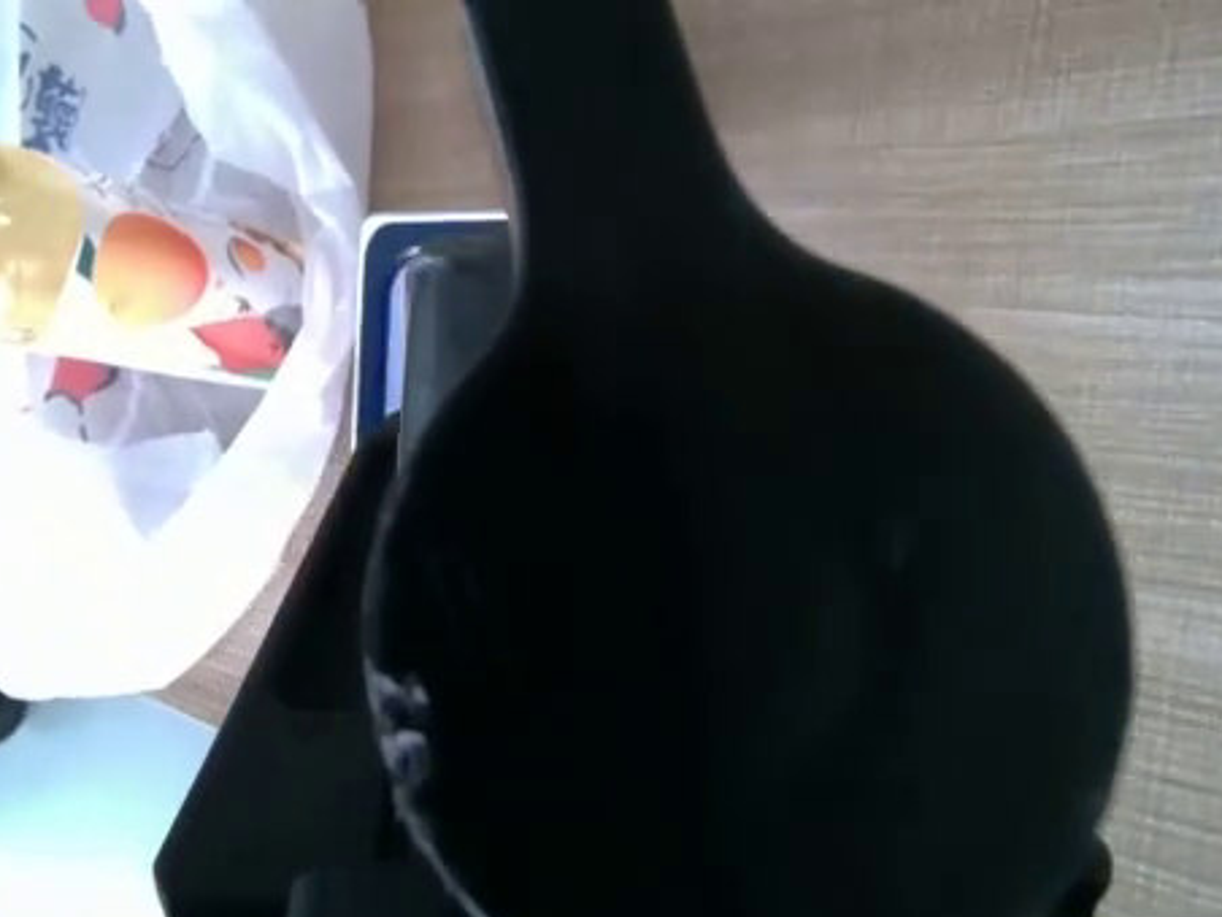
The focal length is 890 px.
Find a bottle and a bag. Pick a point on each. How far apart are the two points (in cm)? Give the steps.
Bottle: at (63, 271), depth ≈ 27.8 cm
Bag: at (93, 488), depth ≈ 43.3 cm
Difference across the image ≈ 9.1 cm
Depth difference = 43.3 - 27.8 = 15.5 cm
Total distance = √(difference across the image² + depth difference²) = √(9.1² + 15.5²) = 18.0 cm
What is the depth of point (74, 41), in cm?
36.7
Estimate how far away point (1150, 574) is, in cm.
21.0
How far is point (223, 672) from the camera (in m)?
0.405
